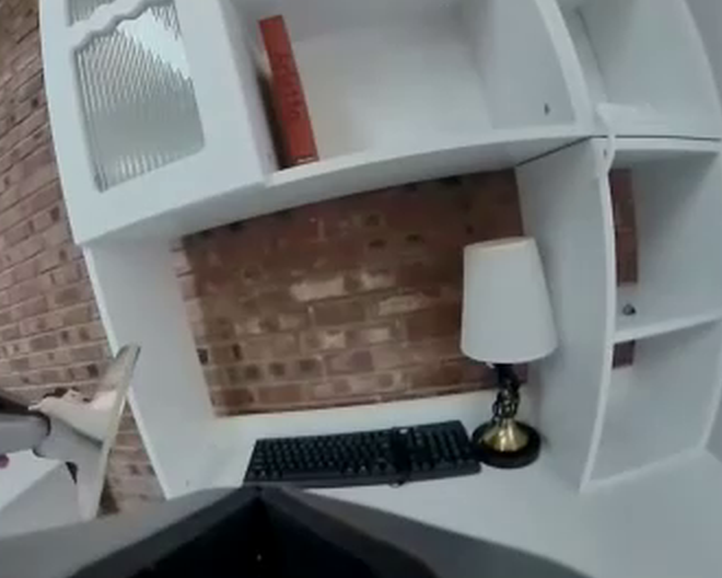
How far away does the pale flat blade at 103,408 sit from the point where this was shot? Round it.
20cm
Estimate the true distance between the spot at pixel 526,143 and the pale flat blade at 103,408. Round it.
54cm
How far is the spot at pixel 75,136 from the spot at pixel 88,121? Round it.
3cm
